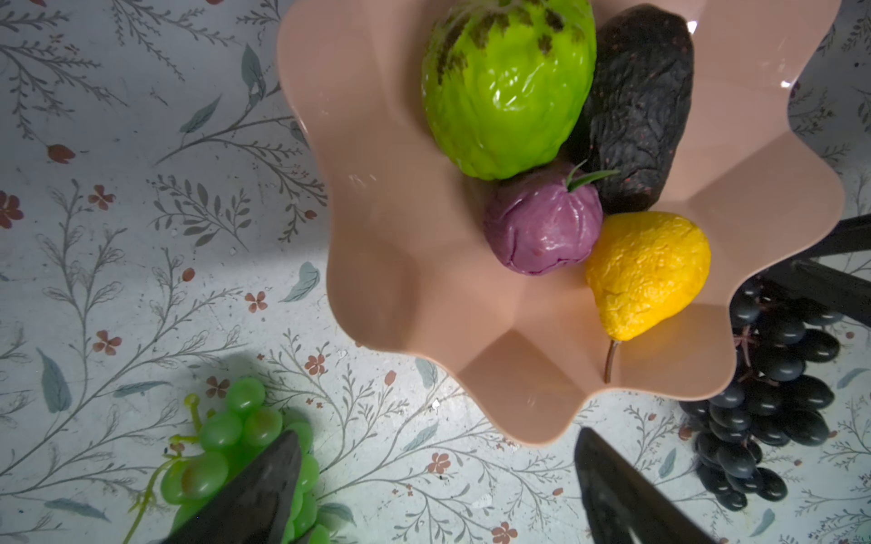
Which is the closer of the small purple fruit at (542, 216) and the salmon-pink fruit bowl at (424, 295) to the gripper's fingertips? the salmon-pink fruit bowl
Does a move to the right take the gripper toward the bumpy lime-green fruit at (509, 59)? yes
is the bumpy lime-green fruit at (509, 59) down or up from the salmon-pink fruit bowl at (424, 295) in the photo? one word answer up
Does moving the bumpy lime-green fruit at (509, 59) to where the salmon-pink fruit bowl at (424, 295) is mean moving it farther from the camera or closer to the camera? farther
